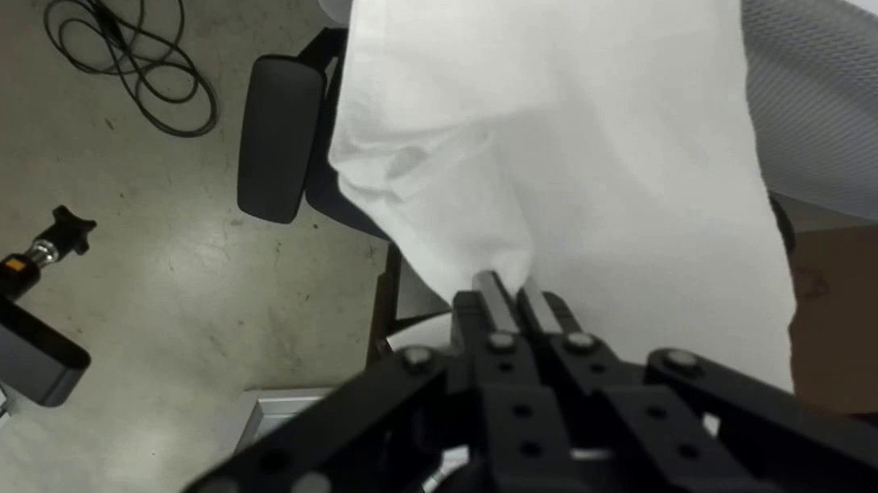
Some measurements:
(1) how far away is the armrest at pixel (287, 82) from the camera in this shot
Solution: ~29.5in
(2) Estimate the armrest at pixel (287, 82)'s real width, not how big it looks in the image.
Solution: ~3.8in
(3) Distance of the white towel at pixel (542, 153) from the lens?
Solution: ~7.5in
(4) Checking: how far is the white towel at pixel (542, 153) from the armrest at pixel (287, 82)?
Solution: ~24.2in
